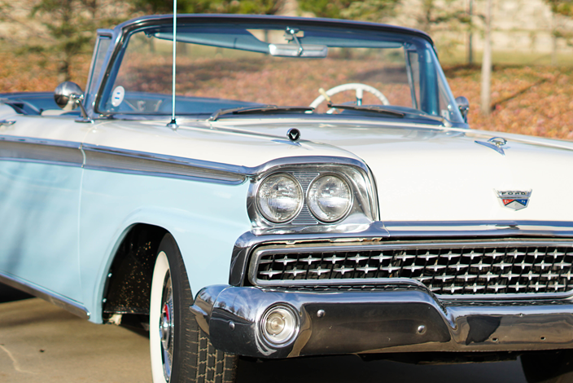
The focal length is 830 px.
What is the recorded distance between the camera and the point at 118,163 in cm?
327

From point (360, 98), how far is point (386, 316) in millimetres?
2074

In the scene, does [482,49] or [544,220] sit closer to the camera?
[544,220]

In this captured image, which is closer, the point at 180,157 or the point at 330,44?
the point at 180,157

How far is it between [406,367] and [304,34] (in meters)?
1.71

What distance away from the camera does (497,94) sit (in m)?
18.9

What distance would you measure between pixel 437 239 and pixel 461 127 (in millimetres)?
1686

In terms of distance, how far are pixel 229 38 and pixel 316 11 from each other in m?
24.3

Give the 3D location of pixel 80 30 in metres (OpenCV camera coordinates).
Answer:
(-4.67, -3.66, 19.16)

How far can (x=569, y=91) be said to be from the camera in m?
18.2

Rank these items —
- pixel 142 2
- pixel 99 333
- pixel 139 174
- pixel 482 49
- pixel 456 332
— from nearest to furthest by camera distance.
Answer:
pixel 456 332
pixel 139 174
pixel 99 333
pixel 142 2
pixel 482 49

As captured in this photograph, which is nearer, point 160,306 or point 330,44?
point 160,306

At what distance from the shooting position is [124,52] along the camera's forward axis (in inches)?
157

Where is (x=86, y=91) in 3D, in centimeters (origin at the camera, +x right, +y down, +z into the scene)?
(-97, -49, 411)

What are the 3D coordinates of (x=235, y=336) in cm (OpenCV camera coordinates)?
(-15, 42, 244)

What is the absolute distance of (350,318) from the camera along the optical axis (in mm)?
2420

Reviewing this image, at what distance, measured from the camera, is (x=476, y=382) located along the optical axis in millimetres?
3825

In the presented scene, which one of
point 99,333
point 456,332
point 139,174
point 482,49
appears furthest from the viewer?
point 482,49

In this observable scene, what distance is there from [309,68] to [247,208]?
186cm

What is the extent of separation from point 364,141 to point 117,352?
1.96m

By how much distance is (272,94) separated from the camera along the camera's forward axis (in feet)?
13.9

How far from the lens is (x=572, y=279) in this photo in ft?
9.08

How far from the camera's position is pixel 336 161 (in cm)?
251
